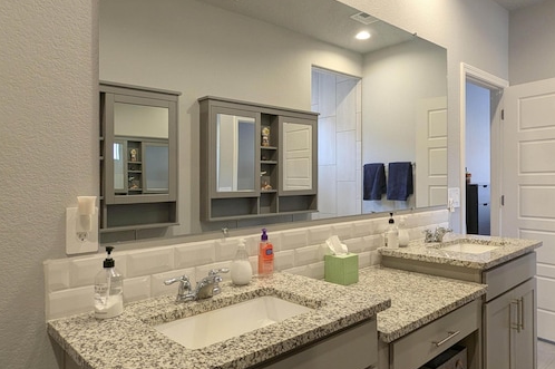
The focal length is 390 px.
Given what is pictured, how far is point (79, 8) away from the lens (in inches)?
47.2

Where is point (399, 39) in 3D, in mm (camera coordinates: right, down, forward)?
(736, -874, 2316)

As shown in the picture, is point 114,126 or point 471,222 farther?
point 471,222

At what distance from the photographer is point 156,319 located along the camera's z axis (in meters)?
1.18

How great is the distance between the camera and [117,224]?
1.30 meters

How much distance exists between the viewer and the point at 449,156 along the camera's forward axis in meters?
2.68

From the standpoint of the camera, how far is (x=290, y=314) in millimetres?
1330

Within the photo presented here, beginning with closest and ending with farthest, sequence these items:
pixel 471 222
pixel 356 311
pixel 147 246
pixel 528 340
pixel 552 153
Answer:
pixel 356 311 → pixel 147 246 → pixel 528 340 → pixel 552 153 → pixel 471 222

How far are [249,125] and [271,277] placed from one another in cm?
62

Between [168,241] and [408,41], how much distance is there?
188cm

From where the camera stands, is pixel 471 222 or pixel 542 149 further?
pixel 471 222

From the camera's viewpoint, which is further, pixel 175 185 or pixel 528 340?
pixel 528 340

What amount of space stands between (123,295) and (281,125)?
0.92m

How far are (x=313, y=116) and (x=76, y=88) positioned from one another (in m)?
1.01

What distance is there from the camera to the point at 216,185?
59.9 inches

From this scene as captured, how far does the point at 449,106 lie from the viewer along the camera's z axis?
2.67 metres

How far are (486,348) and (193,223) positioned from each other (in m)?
1.44

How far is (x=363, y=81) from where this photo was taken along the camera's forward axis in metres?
2.08

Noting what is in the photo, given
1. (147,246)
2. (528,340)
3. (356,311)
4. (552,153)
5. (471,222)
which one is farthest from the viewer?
(471,222)

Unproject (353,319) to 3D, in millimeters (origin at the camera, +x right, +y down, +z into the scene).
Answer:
(220, 385, 1130)

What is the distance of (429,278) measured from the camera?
74.4 inches

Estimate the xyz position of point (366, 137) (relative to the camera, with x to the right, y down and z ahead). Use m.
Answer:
(0.49, -0.26, 2.15)

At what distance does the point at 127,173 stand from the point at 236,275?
52cm
